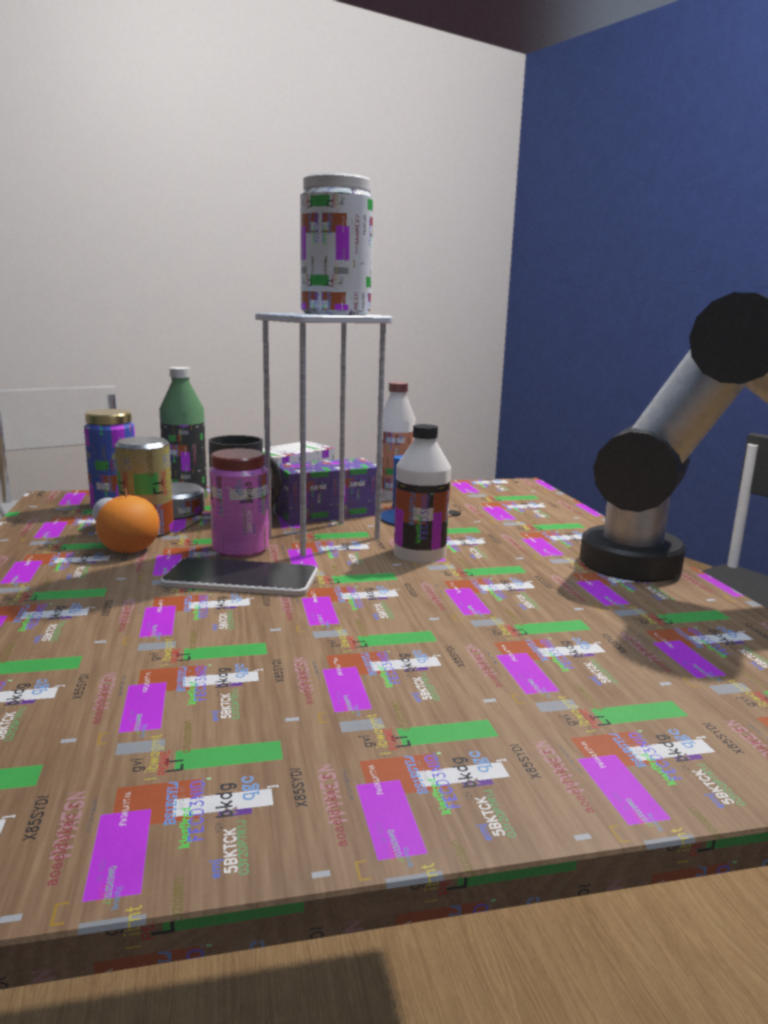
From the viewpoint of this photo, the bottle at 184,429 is 1.08 meters away.
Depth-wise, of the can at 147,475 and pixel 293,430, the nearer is the can at 147,475.
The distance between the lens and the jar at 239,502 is 0.86 meters.
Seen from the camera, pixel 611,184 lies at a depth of 3.69 meters.
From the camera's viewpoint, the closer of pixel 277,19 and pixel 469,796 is pixel 469,796.
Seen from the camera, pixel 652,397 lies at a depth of 3.65 meters.
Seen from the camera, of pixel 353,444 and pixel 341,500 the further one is pixel 353,444.
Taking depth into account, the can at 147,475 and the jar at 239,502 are 0.14 meters apart.
